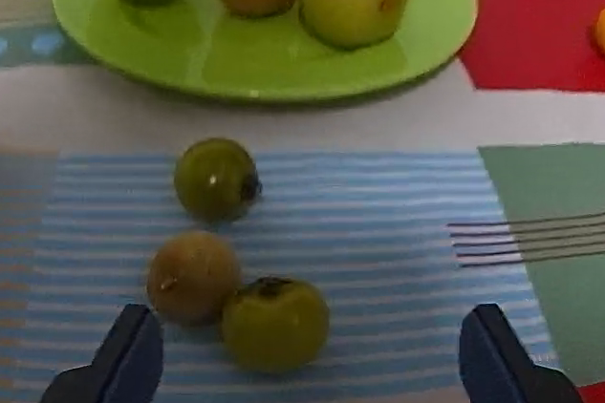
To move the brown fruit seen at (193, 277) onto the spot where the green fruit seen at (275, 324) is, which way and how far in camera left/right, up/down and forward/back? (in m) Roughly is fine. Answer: 0.02 meters right, 0.01 meters down, 0.01 meters back.
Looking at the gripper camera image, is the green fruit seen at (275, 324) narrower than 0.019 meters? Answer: No.
